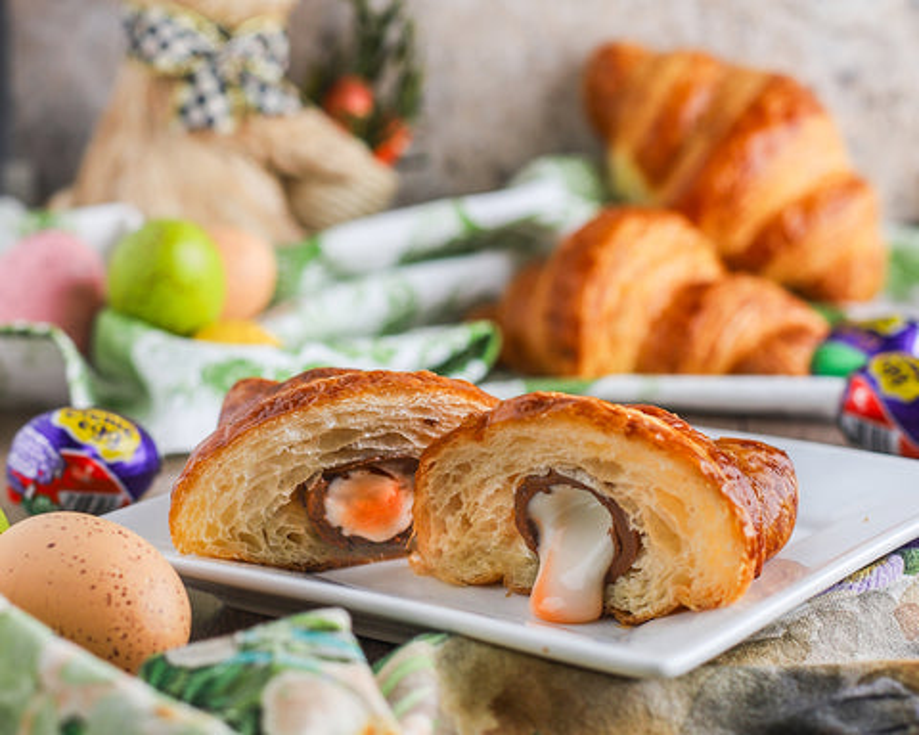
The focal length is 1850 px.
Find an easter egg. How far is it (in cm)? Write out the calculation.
Position in the image: (81, 462)
Edges: (6, 467), (159, 456)
Size in pixels = sqrt((159 - 6)**2 + (467 - 456)**2) = 153 px
Real size ~ 5.5 cm
Distance = focal length * real size / size in pixels = 1850 * 5.5 / 153 = 66.5 cm
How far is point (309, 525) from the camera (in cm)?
58.9
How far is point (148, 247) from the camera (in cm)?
85.3
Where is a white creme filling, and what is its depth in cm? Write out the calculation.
Position in the image: (571, 554)
Edges: (569, 621), (571, 487)
Size in pixels = sqrt((571 - 569)**2 + (621 - 487)**2) = 134 px
Real size ~ 4.0 cm
Distance = focal length * real size / size in pixels = 1850 * 4.0 / 134 = 55.2 cm
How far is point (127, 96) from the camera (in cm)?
102.7
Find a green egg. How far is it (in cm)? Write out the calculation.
Position in the image: (167, 276)
Edges: (112, 255), (224, 297)
Size in pixels = sqrt((224 - 112)**2 + (297 - 255)**2) = 120 px
Real size ~ 5.6 cm
Distance = focal length * real size / size in pixels = 1850 * 5.6 / 120 = 86.3 cm
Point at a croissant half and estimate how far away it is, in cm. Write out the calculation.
Position in the image: (602, 508)
Edges: (418, 496), (793, 519)
Size in pixels = sqrt((793 - 418)**2 + (519 - 496)**2) = 376 px
Real size ~ 11.1 cm
Distance = focal length * real size / size in pixels = 1850 * 11.1 / 376 = 54.6 cm
